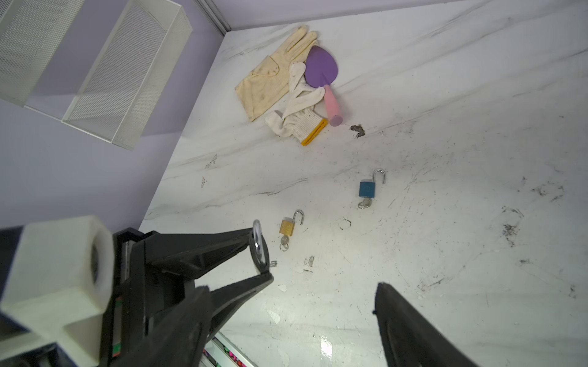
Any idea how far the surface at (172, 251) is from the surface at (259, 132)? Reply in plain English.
They're about 38.8 cm apart.
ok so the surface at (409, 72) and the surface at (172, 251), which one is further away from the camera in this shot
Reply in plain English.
The surface at (409, 72) is farther.
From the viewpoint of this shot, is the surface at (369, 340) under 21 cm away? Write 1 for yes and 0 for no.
0
